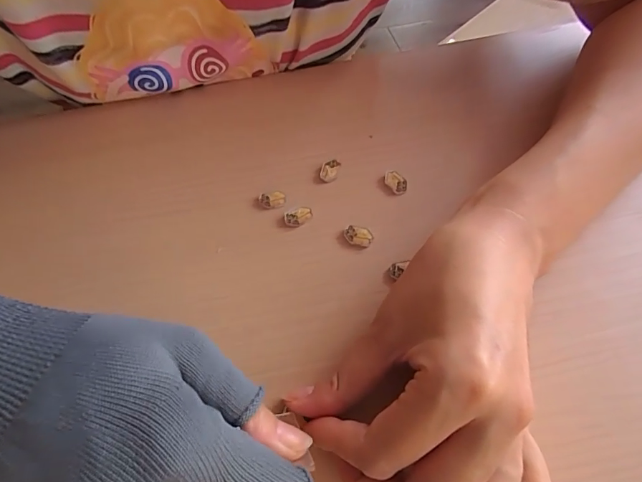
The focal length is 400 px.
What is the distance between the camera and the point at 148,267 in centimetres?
24.0

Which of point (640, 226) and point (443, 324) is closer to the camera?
point (443, 324)

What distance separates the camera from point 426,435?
0.131 metres

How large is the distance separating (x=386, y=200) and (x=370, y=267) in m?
0.046

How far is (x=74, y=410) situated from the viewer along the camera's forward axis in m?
0.125

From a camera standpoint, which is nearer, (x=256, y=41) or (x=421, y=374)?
(x=421, y=374)

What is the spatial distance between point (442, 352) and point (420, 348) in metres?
0.011

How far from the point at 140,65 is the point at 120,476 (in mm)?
234

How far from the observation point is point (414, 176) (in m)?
0.246

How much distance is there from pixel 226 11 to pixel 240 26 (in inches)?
0.44

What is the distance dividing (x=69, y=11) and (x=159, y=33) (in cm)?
4.6

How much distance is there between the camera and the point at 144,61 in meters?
0.254

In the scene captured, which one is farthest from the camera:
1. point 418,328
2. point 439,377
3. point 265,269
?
point 265,269

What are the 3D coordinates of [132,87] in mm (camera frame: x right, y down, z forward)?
(-125, -102, 269)

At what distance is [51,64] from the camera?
237 mm

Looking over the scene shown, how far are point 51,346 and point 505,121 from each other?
0.928 feet

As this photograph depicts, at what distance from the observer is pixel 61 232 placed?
0.824 ft

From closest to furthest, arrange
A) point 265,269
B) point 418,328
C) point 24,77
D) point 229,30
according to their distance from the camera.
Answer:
1. point 418,328
2. point 265,269
3. point 229,30
4. point 24,77

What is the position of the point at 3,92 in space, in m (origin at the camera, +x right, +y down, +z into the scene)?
(-0.397, -0.185, 0.505)

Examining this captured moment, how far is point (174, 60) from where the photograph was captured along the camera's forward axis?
263 mm

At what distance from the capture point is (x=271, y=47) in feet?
0.897

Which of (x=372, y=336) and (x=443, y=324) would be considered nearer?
(x=443, y=324)

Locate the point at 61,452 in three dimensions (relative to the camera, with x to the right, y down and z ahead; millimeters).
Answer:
(-78, 63, 121)
